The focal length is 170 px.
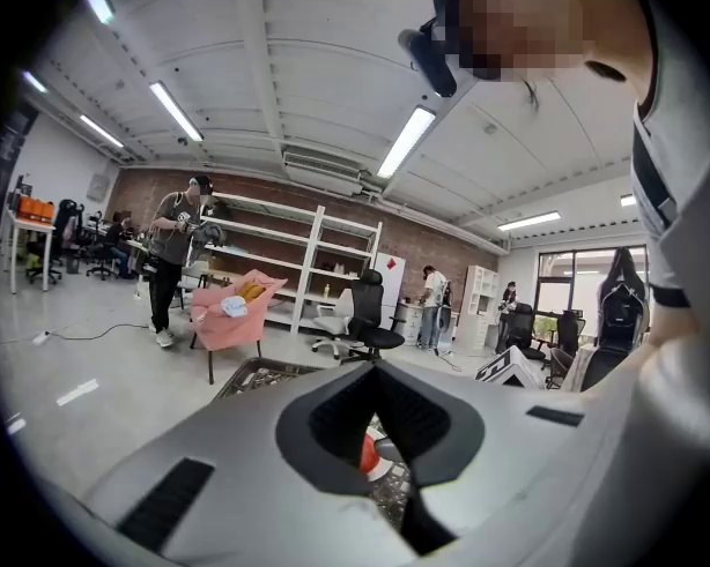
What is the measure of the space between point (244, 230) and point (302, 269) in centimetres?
112.9

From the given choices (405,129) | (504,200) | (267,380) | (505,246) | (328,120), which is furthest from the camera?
(505,246)

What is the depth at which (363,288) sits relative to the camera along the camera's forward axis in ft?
6.545

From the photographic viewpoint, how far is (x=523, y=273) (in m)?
2.758

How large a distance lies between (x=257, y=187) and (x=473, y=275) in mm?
4567

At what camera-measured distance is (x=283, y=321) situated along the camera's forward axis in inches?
90.23

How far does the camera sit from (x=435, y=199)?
9.295ft

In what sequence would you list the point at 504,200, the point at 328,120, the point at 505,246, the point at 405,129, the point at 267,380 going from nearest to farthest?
the point at 267,380 < the point at 405,129 < the point at 328,120 < the point at 504,200 < the point at 505,246

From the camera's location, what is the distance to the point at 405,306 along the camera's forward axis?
2.715 metres

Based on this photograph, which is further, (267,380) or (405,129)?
(405,129)

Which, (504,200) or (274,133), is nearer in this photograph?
(274,133)

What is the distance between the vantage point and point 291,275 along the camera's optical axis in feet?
8.829

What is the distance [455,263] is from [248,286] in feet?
12.056

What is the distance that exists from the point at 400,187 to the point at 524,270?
3115mm

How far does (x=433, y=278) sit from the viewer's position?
2.529 metres

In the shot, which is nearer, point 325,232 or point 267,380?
point 267,380

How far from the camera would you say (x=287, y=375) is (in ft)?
1.608

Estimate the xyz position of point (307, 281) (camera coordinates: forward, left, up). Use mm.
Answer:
(2415, 675, 31)

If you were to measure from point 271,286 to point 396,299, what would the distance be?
192.4 cm

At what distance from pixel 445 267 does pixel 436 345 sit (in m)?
1.658

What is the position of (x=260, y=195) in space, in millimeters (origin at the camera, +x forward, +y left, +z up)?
(2710, 1696, 1552)

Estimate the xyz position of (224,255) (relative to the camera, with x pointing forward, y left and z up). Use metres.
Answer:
(2.434, 2.089, 0.430)

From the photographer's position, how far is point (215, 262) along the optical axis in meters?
2.146
